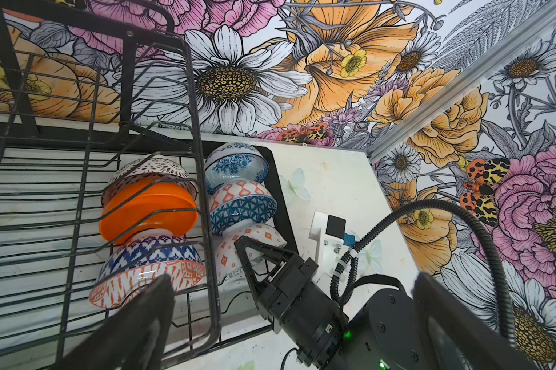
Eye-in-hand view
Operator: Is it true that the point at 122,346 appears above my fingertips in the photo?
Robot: No.
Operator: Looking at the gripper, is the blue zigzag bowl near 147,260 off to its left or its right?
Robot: Left, that's it.
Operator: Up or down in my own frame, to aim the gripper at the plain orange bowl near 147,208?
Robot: To aim directly at the plain orange bowl near 147,208, the end effector must shift, in its own frame, down.
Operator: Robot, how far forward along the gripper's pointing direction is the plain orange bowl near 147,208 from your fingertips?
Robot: Something like 18.4 cm.
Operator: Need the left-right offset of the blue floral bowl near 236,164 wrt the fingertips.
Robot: For the blue floral bowl near 236,164: 10.7 cm to the left.
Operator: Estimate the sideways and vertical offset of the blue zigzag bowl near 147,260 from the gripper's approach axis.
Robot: In the tool frame, pointing the fingers straight at the blue zigzag bowl near 147,260 calls for a shift of 15.2 cm to the left and 12.4 cm down.
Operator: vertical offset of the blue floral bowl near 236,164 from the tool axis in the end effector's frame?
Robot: The TCP, moving up or down in the gripper's frame to center on the blue floral bowl near 236,164, needs to go 14.6 cm down.
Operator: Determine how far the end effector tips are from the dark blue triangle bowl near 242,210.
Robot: 28.6 cm, roughly.
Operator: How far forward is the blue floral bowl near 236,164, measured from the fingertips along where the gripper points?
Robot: 35.0 cm along the approach axis.
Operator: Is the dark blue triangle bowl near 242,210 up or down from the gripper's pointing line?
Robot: For pointing at the dark blue triangle bowl near 242,210, the required vertical shift in the tool frame is down.
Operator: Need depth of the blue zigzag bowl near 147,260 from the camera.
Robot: About 25.7 cm from the camera.
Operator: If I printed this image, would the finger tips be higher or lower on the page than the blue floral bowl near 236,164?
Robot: The finger tips are lower in the image.
